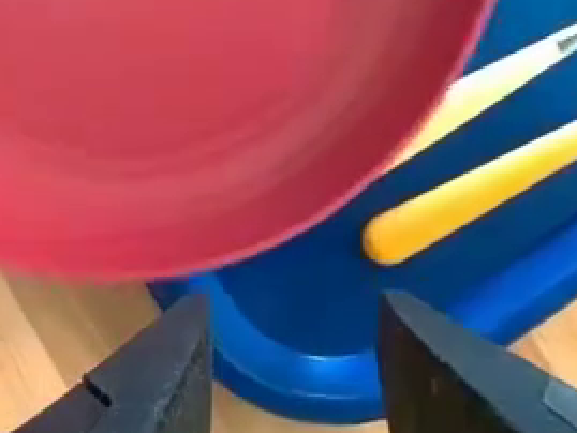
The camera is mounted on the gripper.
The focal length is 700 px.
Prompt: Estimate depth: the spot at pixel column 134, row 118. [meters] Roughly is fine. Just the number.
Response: 0.24

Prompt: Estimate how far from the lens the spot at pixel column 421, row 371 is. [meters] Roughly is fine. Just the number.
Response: 0.09

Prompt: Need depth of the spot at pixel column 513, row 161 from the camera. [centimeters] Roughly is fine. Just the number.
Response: 28

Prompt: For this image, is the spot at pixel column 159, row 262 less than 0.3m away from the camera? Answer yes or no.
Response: Yes

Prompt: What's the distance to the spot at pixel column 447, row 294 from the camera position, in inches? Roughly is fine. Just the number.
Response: 11

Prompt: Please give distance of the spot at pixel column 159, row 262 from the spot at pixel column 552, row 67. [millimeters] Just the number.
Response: 182

